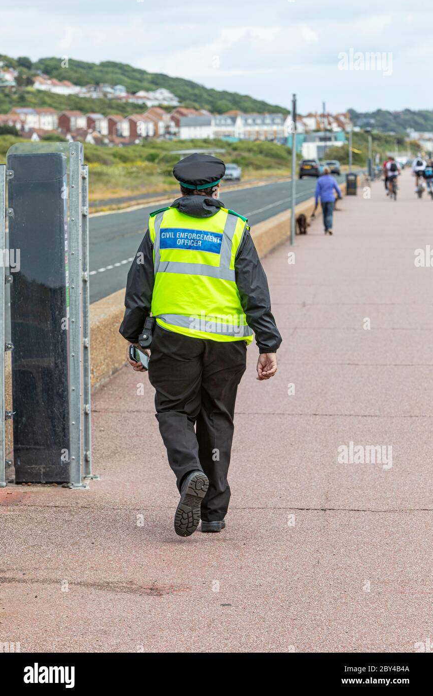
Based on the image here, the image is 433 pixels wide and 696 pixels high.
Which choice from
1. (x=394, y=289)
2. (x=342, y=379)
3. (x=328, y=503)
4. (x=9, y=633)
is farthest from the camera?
(x=394, y=289)

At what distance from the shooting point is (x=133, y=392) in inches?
330

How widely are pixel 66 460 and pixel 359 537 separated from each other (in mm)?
1746

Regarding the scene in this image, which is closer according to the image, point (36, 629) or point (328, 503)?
point (36, 629)

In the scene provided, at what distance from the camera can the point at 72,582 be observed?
4.29 m

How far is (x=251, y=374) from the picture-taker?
9336mm

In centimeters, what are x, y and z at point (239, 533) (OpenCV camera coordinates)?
(11, 88, 500)

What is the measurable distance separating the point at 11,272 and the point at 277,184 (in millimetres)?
63142

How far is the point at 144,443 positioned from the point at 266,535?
199 cm

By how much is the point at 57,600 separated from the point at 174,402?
115cm

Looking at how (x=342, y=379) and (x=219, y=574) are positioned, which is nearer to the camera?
(x=219, y=574)

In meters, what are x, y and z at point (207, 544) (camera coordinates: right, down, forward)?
(-0.04, 0.90, 4.86)

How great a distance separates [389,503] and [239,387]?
3.45 meters

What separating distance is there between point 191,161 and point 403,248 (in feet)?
54.2

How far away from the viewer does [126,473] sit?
6.07m

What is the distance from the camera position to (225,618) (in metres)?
3.88

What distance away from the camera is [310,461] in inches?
250

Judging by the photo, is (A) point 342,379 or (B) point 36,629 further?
(A) point 342,379

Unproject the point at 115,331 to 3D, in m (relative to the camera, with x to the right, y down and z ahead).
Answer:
(-0.84, -0.14, 8.70)

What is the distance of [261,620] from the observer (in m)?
3.86

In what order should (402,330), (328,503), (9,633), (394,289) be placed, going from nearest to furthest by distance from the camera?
1. (9,633)
2. (328,503)
3. (402,330)
4. (394,289)

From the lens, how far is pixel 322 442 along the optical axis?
681cm

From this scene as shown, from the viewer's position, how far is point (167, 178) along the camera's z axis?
69247 mm
